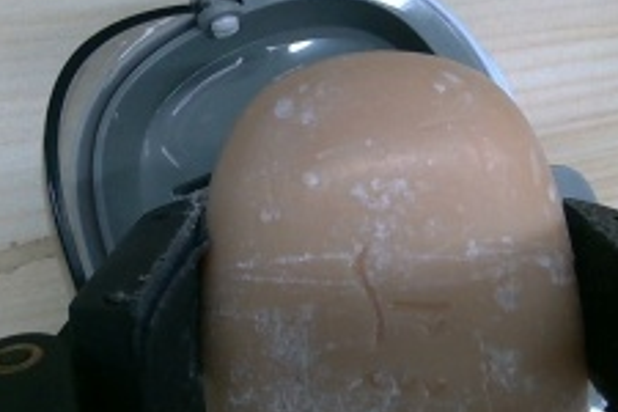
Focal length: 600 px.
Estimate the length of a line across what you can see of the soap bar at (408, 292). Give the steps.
Real size ≈ 5.2 cm
Endpoints: (204, 292), (575, 292)
Size in pixels = 575 − 204 = 371 px
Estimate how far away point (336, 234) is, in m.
0.077
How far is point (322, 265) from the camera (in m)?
0.076
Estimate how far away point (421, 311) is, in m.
0.076
